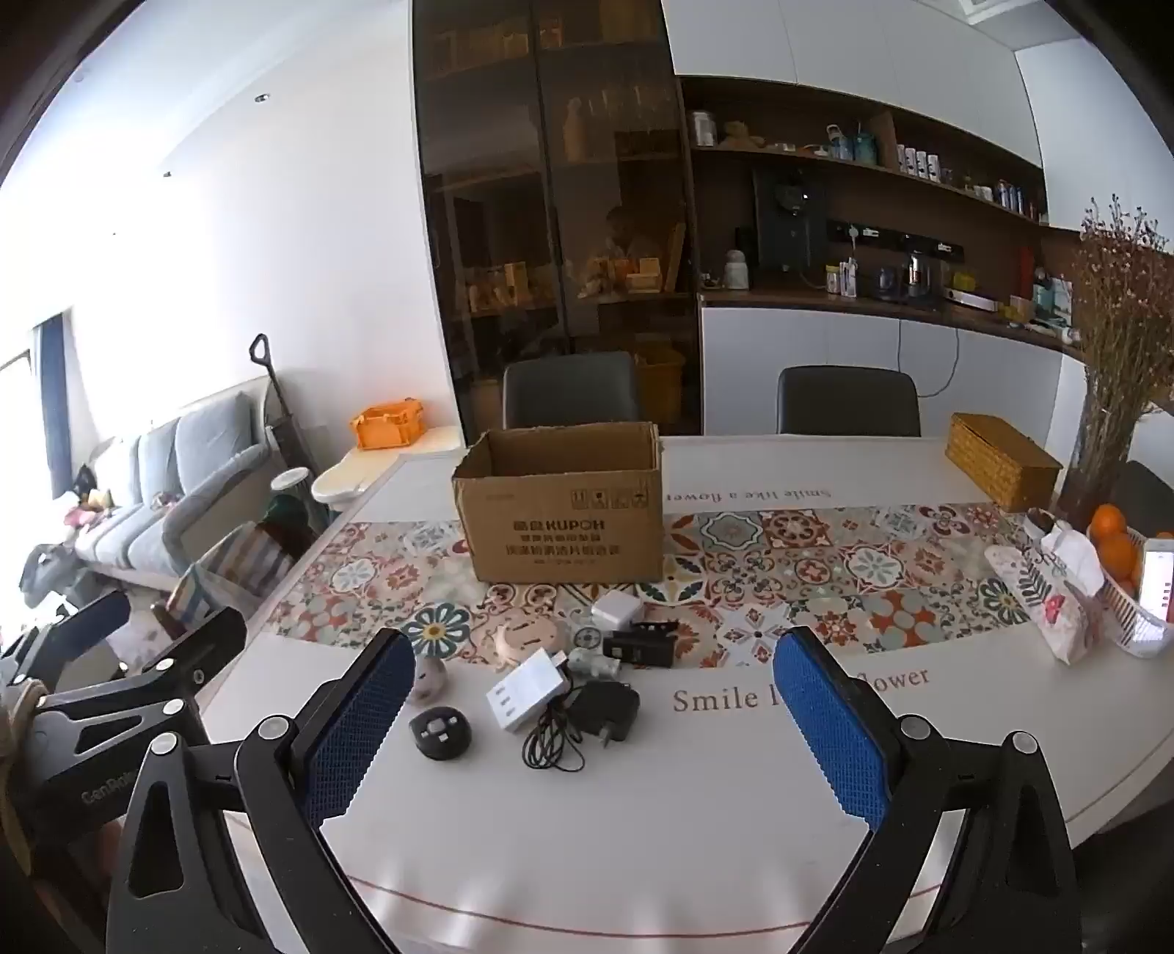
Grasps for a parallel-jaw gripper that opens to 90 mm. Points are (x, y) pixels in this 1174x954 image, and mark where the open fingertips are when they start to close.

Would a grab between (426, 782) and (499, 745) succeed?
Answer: No

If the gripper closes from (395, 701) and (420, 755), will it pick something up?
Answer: No

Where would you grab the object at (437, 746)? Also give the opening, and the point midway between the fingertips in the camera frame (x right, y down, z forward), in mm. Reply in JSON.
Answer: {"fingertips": [[412, 757], [478, 718]], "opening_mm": 75, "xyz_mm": [-136, 213, 360]}

